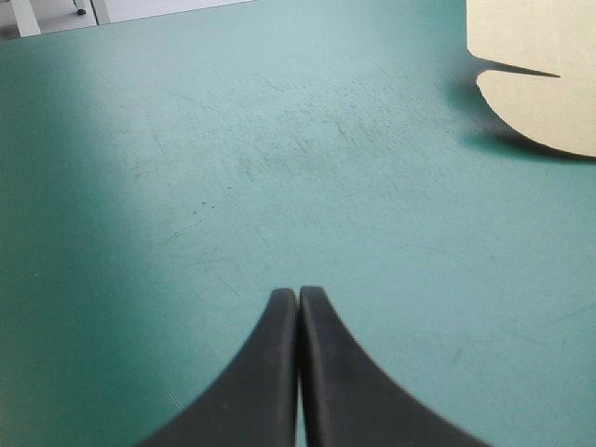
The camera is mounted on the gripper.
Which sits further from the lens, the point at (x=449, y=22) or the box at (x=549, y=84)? The point at (x=449, y=22)
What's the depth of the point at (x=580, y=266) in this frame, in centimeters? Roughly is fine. 37 centimeters
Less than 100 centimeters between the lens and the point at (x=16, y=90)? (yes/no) Yes
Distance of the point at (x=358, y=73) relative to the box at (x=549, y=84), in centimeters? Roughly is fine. 22 centimeters
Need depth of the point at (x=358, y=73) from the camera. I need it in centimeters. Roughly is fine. 59 centimeters
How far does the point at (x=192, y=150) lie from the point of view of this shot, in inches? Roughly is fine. 19 inches
